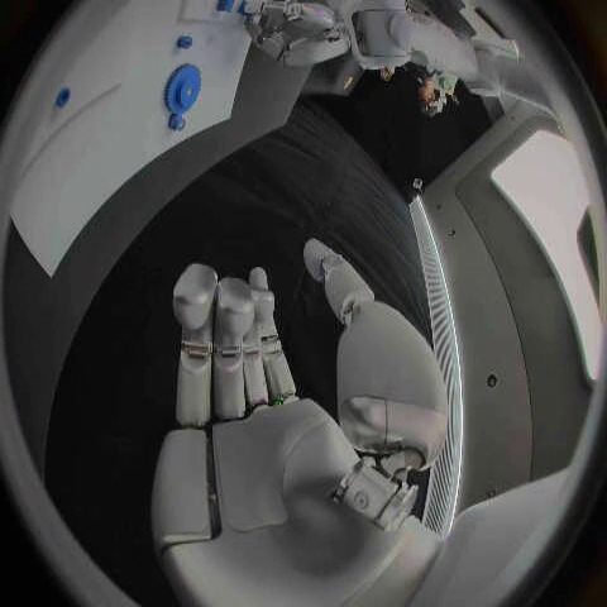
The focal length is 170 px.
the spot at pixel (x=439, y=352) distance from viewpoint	128.0 cm.
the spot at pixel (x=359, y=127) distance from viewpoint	192.6 cm.
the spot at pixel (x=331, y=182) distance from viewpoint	123.5 cm.
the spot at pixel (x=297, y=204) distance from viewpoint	94.4 cm.
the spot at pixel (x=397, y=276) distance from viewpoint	130.5 cm.
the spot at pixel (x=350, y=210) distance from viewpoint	123.1 cm.
